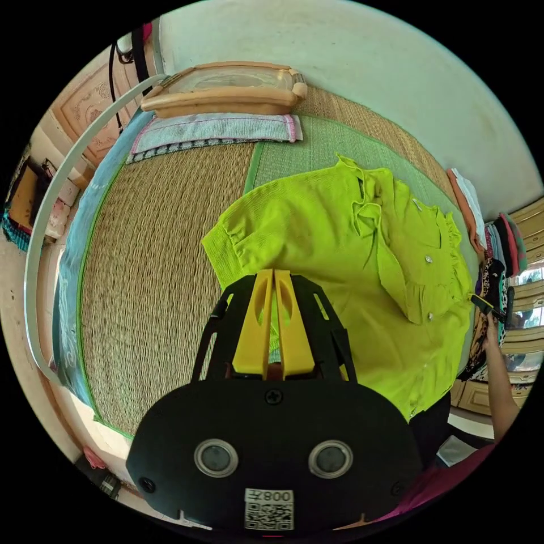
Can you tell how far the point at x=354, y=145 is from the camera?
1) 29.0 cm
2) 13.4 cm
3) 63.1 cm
1)
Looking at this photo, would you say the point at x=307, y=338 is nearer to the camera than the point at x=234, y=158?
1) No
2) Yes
2)
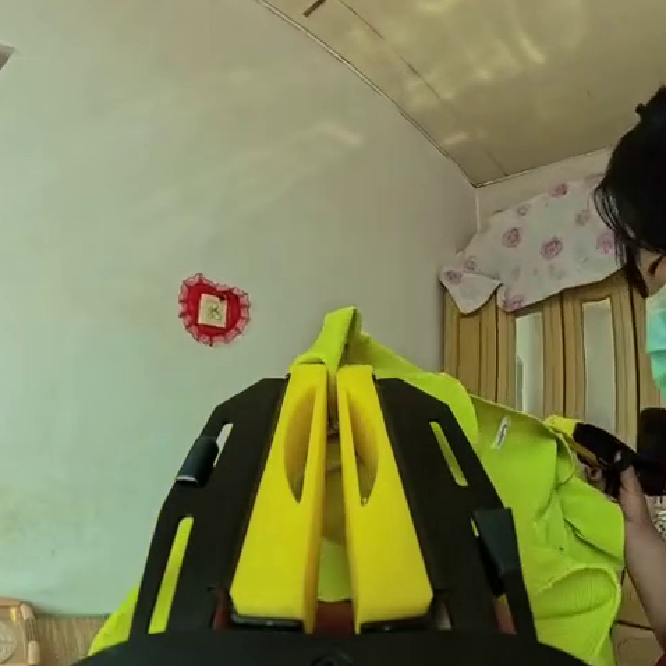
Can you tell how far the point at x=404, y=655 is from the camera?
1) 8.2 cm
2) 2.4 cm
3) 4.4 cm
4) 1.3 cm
3)
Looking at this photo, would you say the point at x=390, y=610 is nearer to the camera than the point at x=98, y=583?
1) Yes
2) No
1)
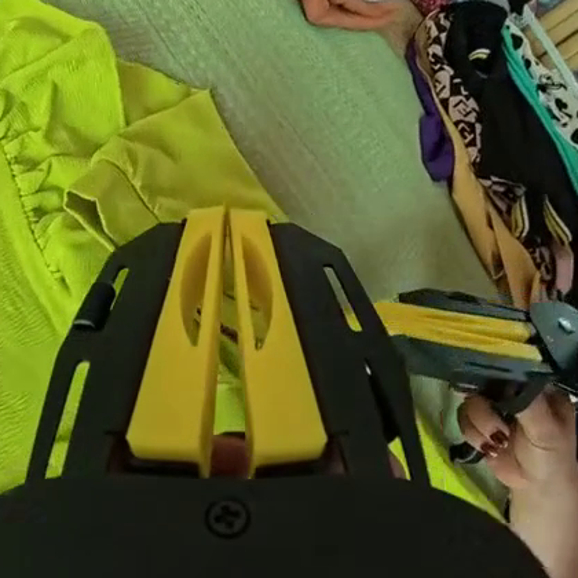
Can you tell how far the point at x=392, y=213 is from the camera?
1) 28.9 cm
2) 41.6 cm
2)
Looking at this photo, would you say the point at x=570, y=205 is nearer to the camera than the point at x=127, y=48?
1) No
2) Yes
1)
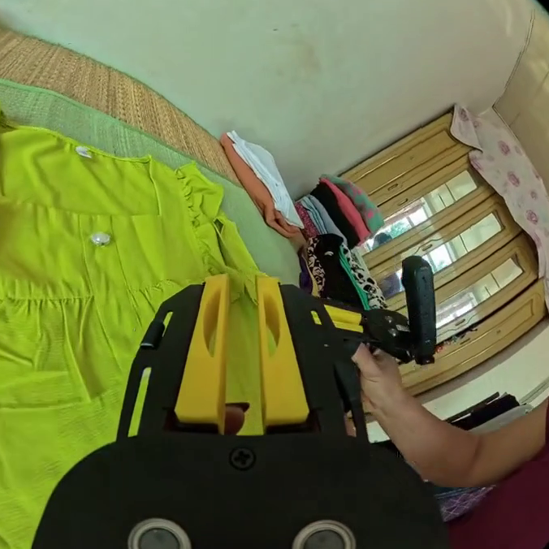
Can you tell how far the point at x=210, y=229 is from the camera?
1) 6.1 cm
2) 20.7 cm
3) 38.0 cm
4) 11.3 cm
3)
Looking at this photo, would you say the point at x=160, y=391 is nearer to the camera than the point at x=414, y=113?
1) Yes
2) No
1)
